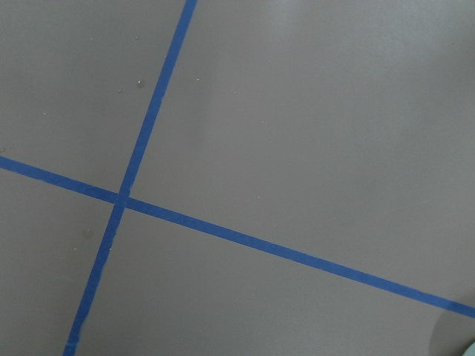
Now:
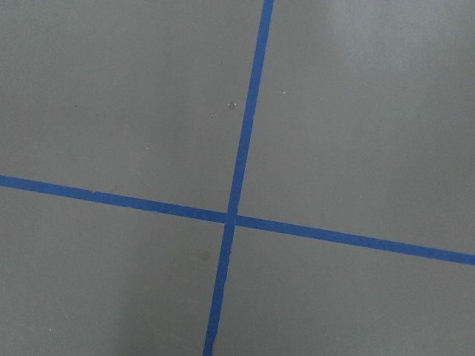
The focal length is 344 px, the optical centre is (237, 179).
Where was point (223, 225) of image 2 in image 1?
[113, 205]
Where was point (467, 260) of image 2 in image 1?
[355, 277]
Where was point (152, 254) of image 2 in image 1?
[32, 224]
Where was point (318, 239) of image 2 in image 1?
[209, 234]
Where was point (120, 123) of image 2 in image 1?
[20, 82]
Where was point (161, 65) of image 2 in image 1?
[73, 29]
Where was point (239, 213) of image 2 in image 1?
[131, 195]
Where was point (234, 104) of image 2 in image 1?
[144, 82]
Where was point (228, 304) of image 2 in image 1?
[104, 287]
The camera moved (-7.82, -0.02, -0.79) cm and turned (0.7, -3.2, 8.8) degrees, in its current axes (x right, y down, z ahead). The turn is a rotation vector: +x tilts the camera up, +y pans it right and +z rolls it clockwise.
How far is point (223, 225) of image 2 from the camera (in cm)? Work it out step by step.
In image 1: (113, 205)
Lens distortion: small
Corrected for the turn = (113, 205) rotated by (-0.7, 3.2, -8.8) degrees = (140, 226)
Parallax in x = 140 - 223 = -83 px
Pixels from centre = 140 - 237 = -97 px
Depth = (focal length · move right - pixels from centre · move ahead) / parallax = (344 · (-7.82) - (-97) · (-0.79)) / (-83) = (-2690.08 - 76.63) / (-83) = -2766.71 / (-83) = 33.3 cm
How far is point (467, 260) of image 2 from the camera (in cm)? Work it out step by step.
In image 1: (355, 277)
Lens distortion: small
Corrected for the turn = (355, 277) rotated by (-0.7, 3.2, -8.8) degrees = (392, 263)
Parallax in x = 392 - 467 = -75 px
Pixels from centre = 392 - 237 = 155 px
Depth = (focal length · move right - pixels from centre · move ahead) / parallax = (344 · (-7.82) - 155 · (-0.79)) / (-75) = (-2690.08 - (-122.45)) / (-75) = -2567.63 / (-75) = 34.2 cm
